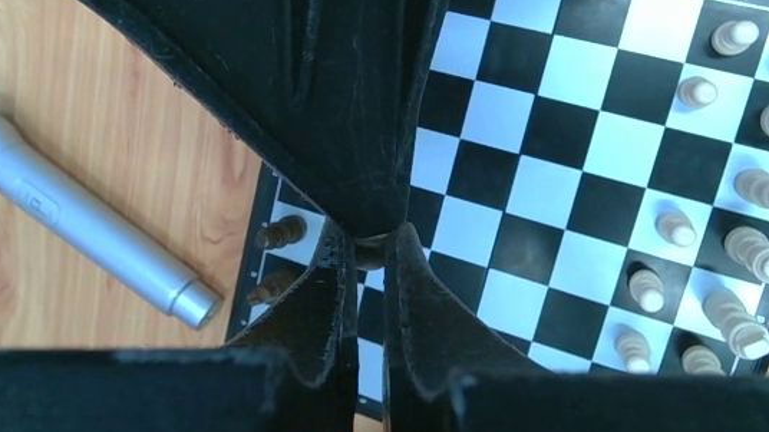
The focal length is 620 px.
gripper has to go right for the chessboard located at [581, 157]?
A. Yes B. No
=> A. Yes
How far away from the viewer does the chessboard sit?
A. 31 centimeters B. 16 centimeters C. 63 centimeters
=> A. 31 centimeters
